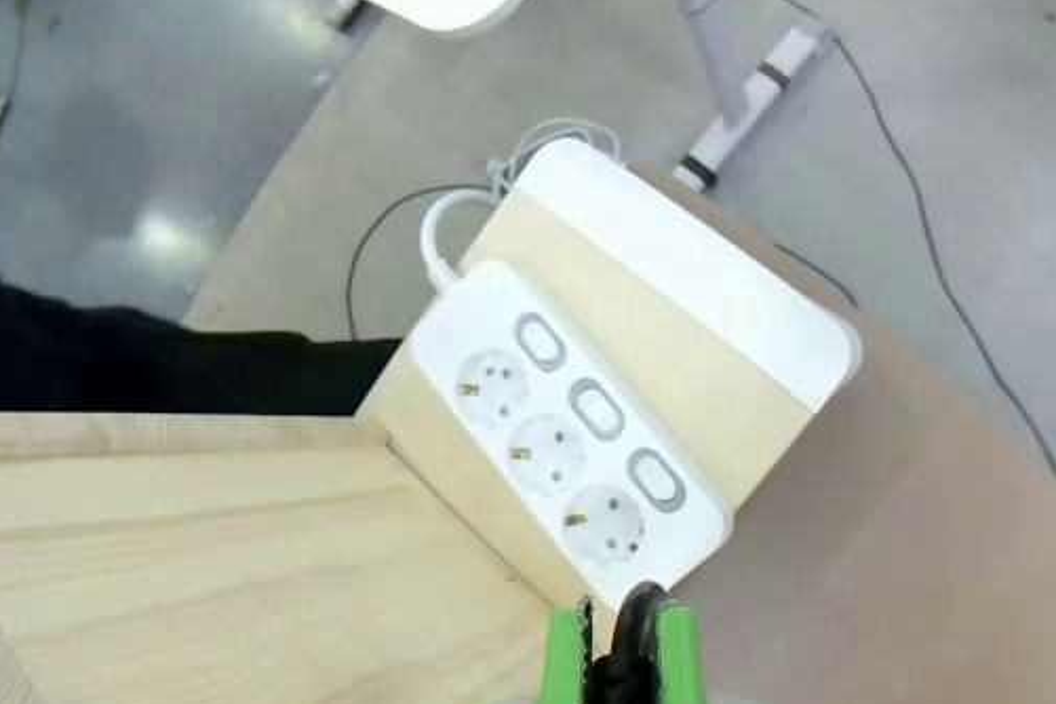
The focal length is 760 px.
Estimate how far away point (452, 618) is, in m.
0.312
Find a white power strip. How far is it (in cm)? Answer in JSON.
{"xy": [584, 456], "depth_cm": 34.5}
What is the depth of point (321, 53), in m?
1.664
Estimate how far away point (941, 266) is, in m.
1.201
